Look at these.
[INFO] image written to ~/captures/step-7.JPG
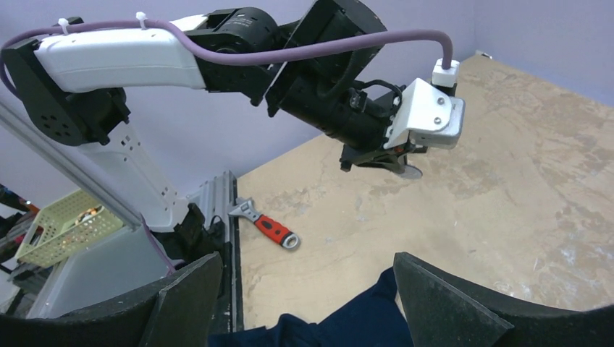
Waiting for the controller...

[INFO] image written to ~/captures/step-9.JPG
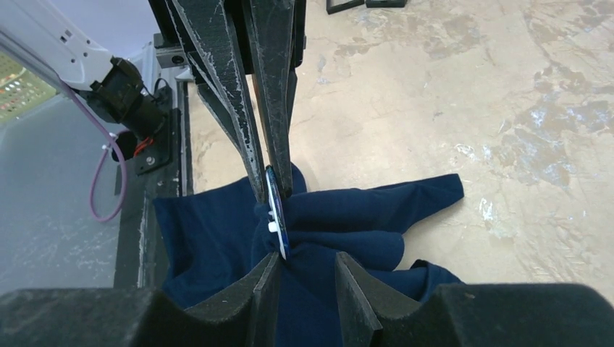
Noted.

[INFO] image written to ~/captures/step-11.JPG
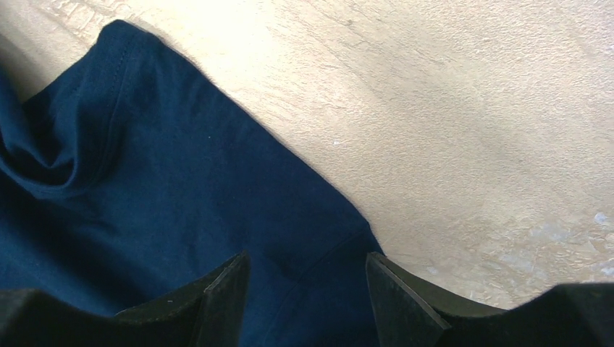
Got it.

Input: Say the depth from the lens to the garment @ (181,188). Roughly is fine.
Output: 0.16 m
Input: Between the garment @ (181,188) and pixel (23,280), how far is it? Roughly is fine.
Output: 0.14 m
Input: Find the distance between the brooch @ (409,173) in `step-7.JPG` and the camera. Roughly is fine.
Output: 0.44 m
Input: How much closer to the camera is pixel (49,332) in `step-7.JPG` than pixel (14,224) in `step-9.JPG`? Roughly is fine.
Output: 0.55 m
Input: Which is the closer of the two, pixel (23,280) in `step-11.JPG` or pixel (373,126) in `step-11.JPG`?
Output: Pixel (373,126) in `step-11.JPG`
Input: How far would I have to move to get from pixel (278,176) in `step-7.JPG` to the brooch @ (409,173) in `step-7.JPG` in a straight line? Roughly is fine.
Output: 0.40 m
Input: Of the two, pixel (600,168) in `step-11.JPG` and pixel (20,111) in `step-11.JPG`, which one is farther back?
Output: Pixel (20,111) in `step-11.JPG`
